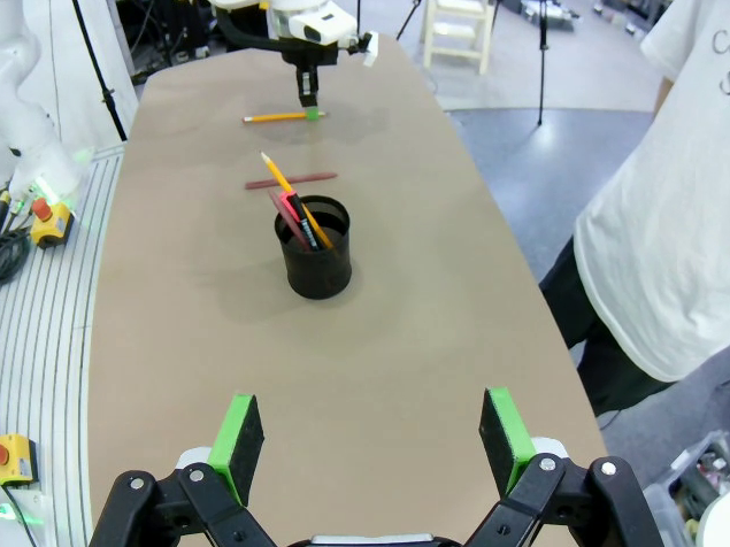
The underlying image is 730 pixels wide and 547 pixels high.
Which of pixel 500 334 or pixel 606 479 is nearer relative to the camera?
pixel 606 479

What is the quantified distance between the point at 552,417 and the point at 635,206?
0.329m

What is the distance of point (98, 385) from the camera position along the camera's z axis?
1.430ft

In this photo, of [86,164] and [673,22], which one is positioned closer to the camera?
[673,22]

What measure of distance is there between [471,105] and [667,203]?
213.8 centimetres

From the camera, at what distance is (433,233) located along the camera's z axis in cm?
57.0

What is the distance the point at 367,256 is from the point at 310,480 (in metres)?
0.287

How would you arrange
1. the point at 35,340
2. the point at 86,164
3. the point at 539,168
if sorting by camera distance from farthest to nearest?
the point at 539,168
the point at 86,164
the point at 35,340

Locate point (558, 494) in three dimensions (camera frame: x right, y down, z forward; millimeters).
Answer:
(47, 53, 83)

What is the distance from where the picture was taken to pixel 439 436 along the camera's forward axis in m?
0.419

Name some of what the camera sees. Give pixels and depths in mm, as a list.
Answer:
- holder (315, 254): 436 mm

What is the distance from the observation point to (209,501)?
0.085m

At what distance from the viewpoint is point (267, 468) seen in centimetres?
39.7

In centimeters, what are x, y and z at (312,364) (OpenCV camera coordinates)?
(-6.0, 10.3, 46.3)

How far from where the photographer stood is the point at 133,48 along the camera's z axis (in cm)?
270.8

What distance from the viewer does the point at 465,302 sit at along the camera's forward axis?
51.1cm

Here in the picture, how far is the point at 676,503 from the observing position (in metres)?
0.995

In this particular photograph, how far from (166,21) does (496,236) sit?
3.171 m
